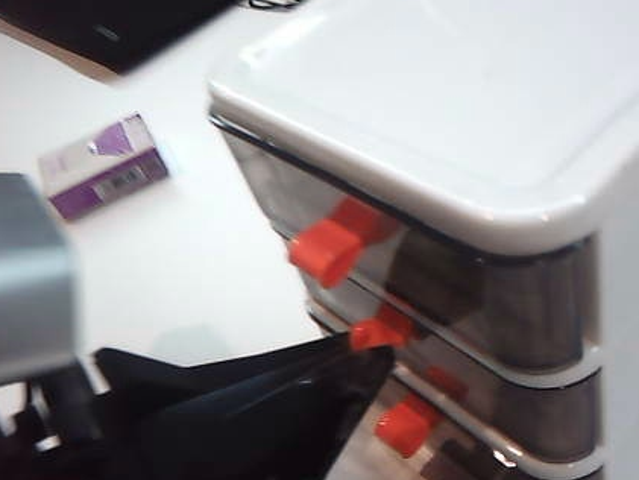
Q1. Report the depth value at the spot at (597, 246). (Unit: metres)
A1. 0.139 metres

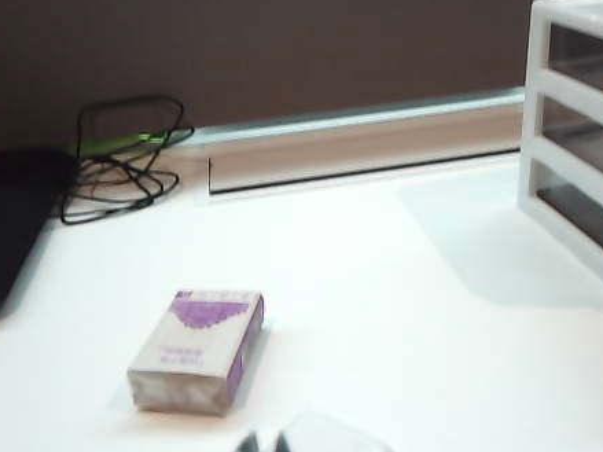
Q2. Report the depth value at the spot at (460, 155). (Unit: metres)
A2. 0.608 metres

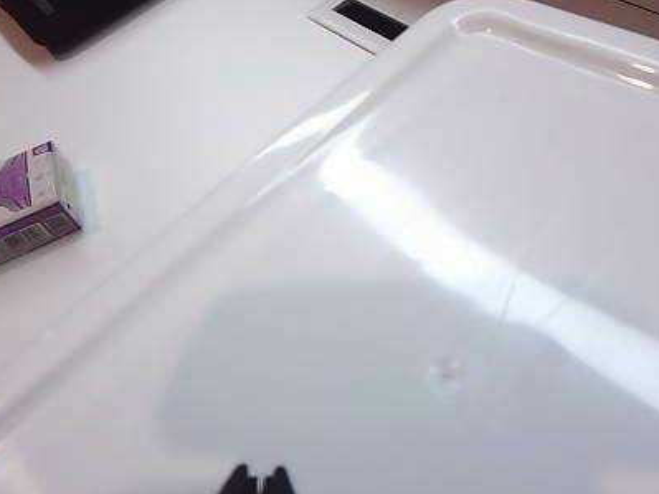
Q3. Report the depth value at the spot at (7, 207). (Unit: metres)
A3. 0.393 metres

